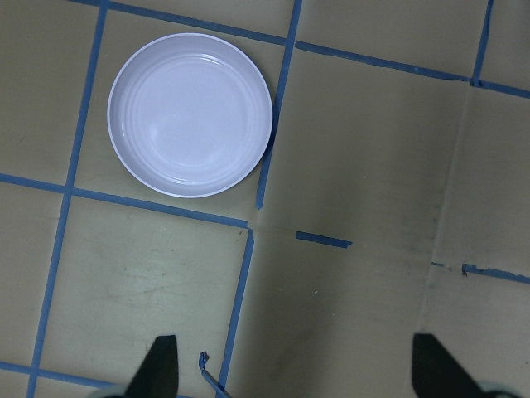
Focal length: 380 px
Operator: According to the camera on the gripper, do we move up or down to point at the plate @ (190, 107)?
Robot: up
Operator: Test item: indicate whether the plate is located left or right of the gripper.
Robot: left
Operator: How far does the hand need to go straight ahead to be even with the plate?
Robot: 0.344 m
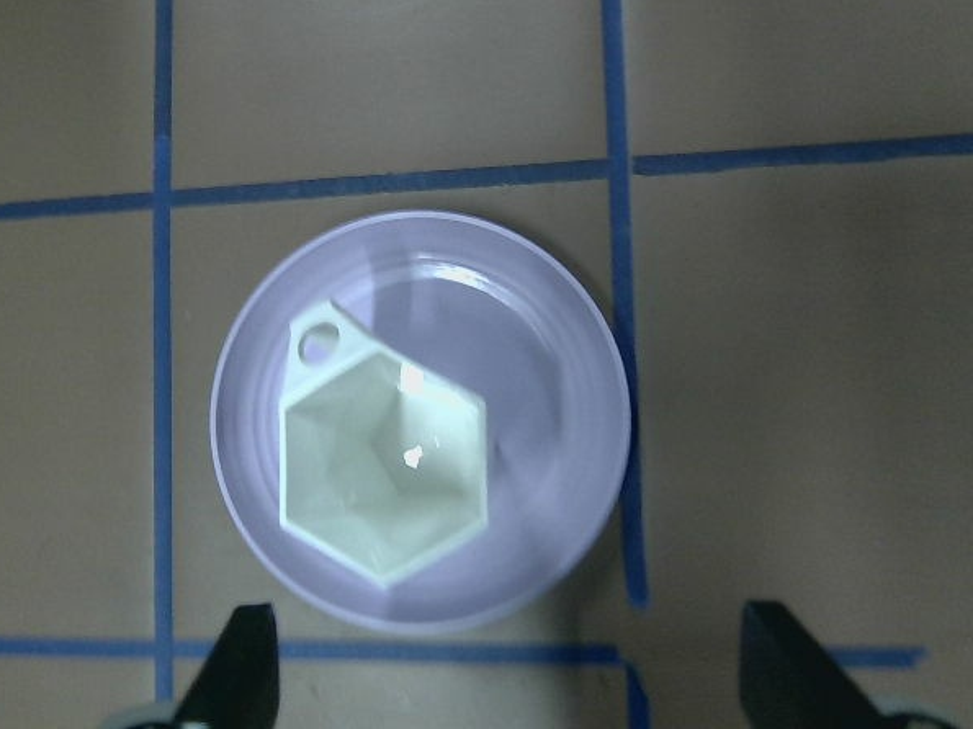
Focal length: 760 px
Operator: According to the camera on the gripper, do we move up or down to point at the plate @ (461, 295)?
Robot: up
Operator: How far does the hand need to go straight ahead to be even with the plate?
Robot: 0.223 m
